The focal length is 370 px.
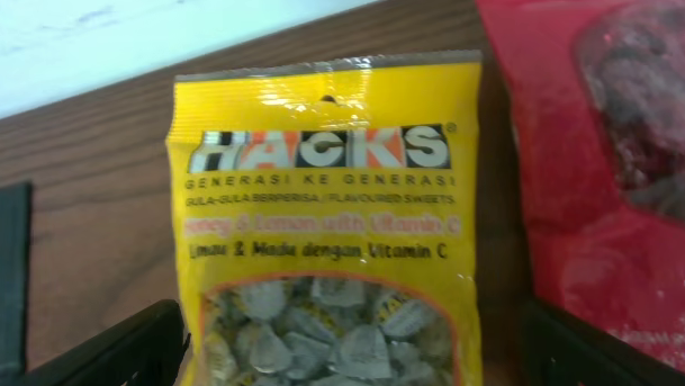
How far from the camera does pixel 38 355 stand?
0.14 metres

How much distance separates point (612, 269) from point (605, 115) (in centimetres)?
4.4

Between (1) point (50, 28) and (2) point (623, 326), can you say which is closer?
(2) point (623, 326)

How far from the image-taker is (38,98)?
7.02 inches

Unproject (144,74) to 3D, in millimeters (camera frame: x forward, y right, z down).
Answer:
(171, -93, -56)

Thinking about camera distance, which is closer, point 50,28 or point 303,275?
point 303,275

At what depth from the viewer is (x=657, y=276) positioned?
91 millimetres

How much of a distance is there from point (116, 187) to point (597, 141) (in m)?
0.18

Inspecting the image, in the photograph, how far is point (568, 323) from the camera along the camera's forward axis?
7.7 centimetres

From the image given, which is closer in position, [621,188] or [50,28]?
[621,188]

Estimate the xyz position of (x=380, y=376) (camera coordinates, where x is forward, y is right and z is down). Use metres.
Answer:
(0.099, 0.010, 0.050)

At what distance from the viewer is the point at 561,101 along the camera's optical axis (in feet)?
0.36

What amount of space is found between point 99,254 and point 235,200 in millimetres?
81

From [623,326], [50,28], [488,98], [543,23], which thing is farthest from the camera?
[50,28]

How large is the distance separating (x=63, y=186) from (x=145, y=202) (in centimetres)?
4.3

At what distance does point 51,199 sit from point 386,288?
15.5cm

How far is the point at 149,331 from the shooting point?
3.13 inches

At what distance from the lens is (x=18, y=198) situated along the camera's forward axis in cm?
16.4

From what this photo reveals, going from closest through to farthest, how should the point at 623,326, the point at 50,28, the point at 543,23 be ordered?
the point at 623,326, the point at 543,23, the point at 50,28

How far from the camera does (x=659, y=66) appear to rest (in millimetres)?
107

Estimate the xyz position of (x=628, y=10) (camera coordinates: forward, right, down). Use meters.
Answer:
(0.117, 0.093, -0.059)

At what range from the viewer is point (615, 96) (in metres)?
0.10

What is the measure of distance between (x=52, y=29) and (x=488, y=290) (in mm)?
221
